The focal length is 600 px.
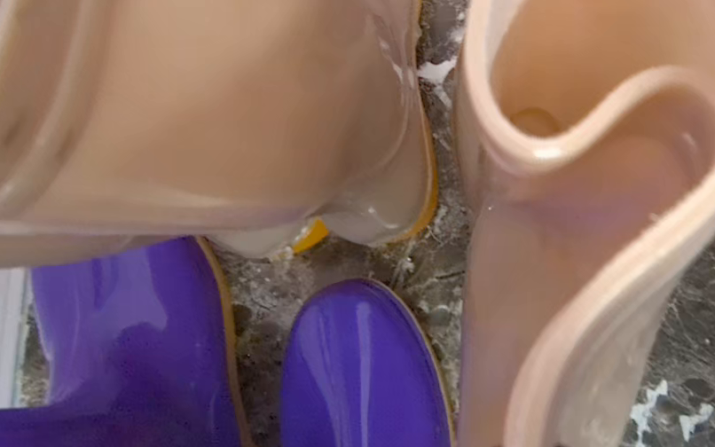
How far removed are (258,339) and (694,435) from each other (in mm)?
248

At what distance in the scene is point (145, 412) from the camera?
308mm

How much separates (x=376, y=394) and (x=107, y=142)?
0.212m

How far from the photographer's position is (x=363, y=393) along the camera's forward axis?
306mm

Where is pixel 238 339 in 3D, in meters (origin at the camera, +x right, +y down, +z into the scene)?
(-0.062, 0.060, 0.389)

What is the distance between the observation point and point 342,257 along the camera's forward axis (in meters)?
0.371

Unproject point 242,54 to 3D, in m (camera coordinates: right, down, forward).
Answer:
(-0.025, -0.037, 0.146)

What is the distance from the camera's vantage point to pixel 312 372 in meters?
0.319

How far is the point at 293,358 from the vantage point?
329 millimetres

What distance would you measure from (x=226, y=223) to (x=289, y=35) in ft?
0.164

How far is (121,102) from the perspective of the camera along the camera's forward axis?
0.400ft

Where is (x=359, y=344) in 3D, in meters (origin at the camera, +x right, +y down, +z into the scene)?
(0.005, 0.055, 0.316)

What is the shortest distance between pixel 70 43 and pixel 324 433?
0.232 metres

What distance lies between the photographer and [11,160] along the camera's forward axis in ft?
0.363

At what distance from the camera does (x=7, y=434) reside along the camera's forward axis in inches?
10.09

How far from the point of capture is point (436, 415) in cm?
31.7

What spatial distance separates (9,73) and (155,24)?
27 mm
